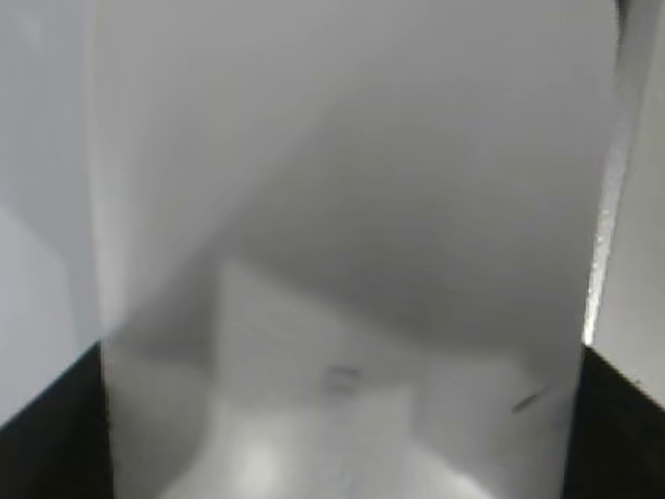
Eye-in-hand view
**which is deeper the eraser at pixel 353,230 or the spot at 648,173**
The spot at 648,173

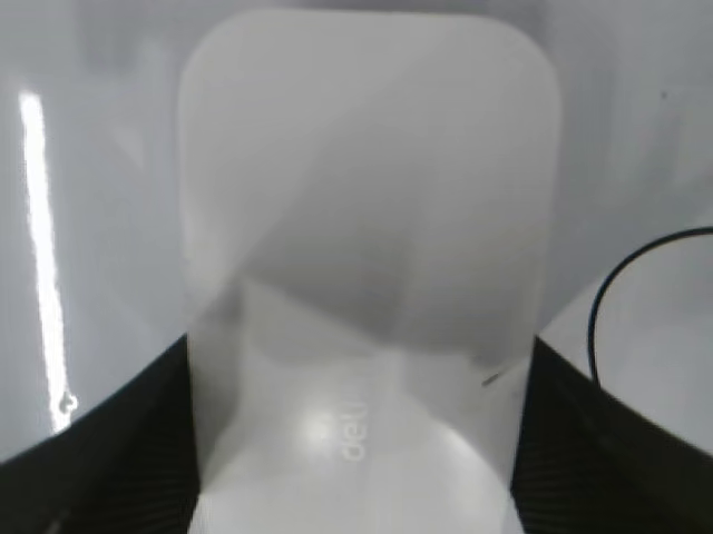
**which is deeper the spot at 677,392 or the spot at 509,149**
The spot at 677,392

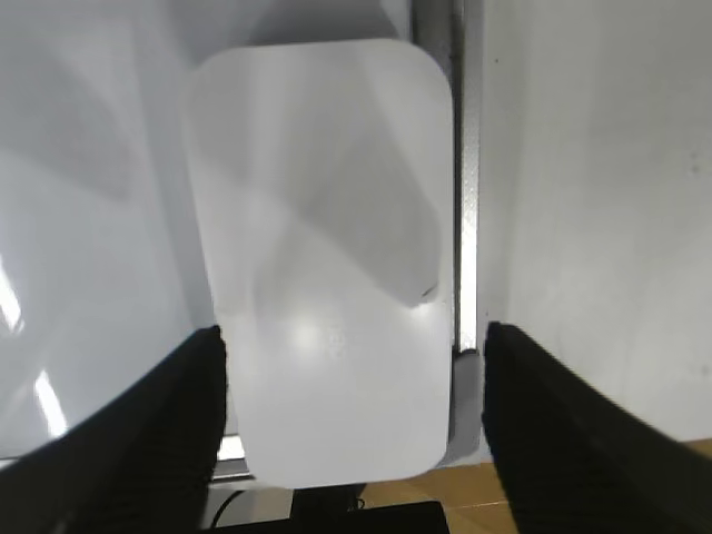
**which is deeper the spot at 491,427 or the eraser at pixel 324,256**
The eraser at pixel 324,256

